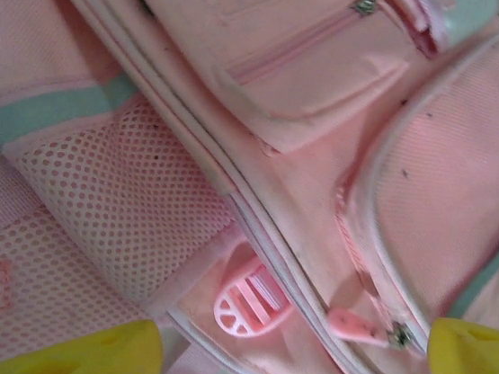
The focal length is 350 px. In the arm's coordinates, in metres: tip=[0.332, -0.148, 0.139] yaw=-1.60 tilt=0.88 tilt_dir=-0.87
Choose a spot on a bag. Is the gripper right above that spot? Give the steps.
Bag: at (343, 174)
Spot straight below the gripper: (175, 302)
Offset right in the image ≈ 0.062 m
Offset up in the image ≈ 0.056 m
Image right, in the arm's axes = (cos(yaw), sin(yaw)) = (cos(-1.60), sin(-1.60)) = (-0.029, -1.000)
Image up, in the arm's axes = (-sin(yaw), cos(yaw)) = (1.000, -0.029)
Move = offset right * image right + offset up * image up = 0.062 * (-0.029, -1.000) + 0.056 * (1.000, -0.029) = (0.054, -0.064) m
Target = tip + move = (0.332, -0.148) + (0.054, -0.064) = (0.386, -0.212) m
Distance to move = sqrt(0.054^2 + (-0.064)^2) = 0.084 m
Lined up (within 0.02 m)? 0.084 >= 0.02, so no
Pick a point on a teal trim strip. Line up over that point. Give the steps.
Teal trim strip: at (480, 280)
Spot straight below the gripper: (175, 302)
Offset right in the image ≈ 0.132 m
Offset up in the image ≈ 0.003 m
Image right, in the arm's axes = (cos(yaw), sin(yaw)) = (cos(-1.60), sin(-1.60)) = (-0.029, -1.000)
Image up, in the arm's axes = (-sin(yaw), cos(yaw)) = (1.000, -0.029)
Move = offset right * image right + offset up * image up = 0.132 * (-0.029, -1.000) + 0.003 * (1.000, -0.029) = (-0.001, -0.132) m
Target = tip + move = (0.332, -0.148) + (-0.001, -0.132) = (0.331, -0.280) m
Distance to move = sqrt((-0.001)^2 + (-0.132)^2) = 0.132 m
Already lined up (within 0.02 m)? 0.132 >= 0.02, so no
